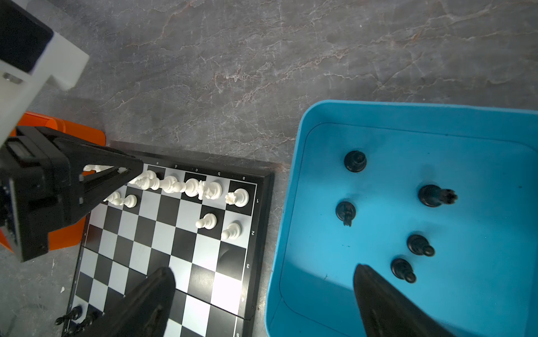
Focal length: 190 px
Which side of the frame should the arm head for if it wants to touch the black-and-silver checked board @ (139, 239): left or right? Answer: left
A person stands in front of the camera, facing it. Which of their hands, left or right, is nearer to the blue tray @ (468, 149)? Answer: left
